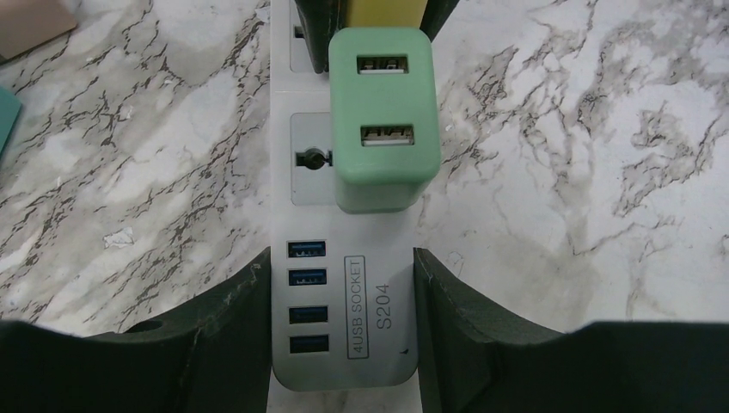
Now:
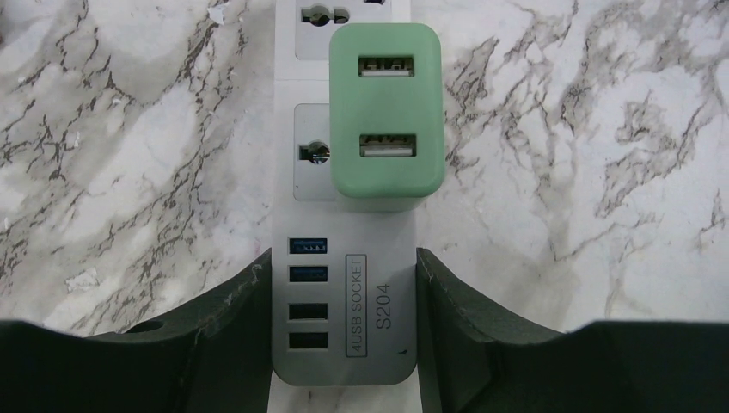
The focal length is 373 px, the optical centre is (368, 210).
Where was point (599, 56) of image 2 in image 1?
[614, 68]
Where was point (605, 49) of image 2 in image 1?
[619, 62]
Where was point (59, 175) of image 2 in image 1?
[110, 142]
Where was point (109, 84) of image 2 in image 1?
[163, 67]
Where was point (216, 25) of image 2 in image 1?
[261, 23]
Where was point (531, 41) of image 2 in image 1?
[548, 51]
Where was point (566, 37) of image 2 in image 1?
[581, 49]
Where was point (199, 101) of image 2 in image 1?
[240, 85]
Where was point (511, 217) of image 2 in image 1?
[530, 209]
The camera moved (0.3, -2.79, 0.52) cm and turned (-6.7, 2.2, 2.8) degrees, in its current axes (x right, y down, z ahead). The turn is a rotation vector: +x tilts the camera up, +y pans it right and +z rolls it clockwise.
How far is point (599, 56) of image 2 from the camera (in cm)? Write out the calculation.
Same point in image 1: (614, 68)
Lens distortion: small
With the camera's turn undone = (614, 68) rotated by (6.7, -2.2, -2.8) degrees = (598, 8)
Parallax in y = 8 - 56 = -48 px
Pixels from centre = 8 - 210 = -202 px
Depth = (focal length · move down - pixels from centre · move ahead) / parallax = (373 · (-2.79) - (-202) · 0.52) / (-48) = (-1040.67 - (-105.04)) / (-48) = -935.63 / (-48) = 19.5 cm
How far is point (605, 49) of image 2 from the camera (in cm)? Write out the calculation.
Same point in image 1: (619, 62)
Lens distortion: small
With the camera's turn undone = (619, 62) rotated by (6.7, -2.2, -2.8) degrees = (603, 1)
Parallax in y = 1 - 49 = -48 px
Pixels from centre = 1 - 210 = -209 px
Depth = (focal length · move down - pixels from centre · move ahead) / parallax = (373 · (-2.79) - (-209) · 0.52) / (-48) = (-1040.67 - (-108.68)) / (-48) = -931.99 / (-48) = 19.4 cm
